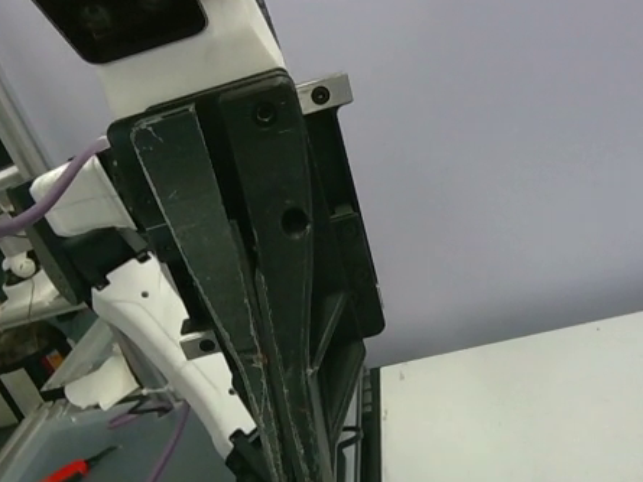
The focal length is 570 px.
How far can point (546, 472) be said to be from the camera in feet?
1.665

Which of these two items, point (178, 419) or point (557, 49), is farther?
point (178, 419)

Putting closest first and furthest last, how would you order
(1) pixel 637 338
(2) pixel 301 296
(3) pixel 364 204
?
1. (2) pixel 301 296
2. (1) pixel 637 338
3. (3) pixel 364 204

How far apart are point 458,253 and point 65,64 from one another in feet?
1.710

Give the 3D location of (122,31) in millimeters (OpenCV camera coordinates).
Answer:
(-59, -62, 170)

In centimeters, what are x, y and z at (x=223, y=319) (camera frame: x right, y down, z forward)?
(-2.7, 2.1, 15.3)

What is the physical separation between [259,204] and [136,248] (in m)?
0.399

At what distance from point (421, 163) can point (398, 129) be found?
0.168ft

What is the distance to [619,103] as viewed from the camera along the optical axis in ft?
2.130

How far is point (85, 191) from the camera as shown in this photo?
41.0cm

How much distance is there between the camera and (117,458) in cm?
72.8

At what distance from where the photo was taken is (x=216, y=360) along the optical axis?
19.14 inches

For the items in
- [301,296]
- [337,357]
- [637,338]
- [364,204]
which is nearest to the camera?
[301,296]

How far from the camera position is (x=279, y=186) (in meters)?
0.160

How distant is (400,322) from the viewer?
31.21 inches

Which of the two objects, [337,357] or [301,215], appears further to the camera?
[337,357]

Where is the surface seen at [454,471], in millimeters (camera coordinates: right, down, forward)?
(129, 224, 542)

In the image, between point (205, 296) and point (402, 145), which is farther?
point (402, 145)

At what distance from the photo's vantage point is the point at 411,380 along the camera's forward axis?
685 mm

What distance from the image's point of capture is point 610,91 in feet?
2.114

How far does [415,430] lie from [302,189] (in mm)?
508

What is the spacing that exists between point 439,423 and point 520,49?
41.2cm

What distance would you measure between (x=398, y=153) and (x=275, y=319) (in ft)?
1.849
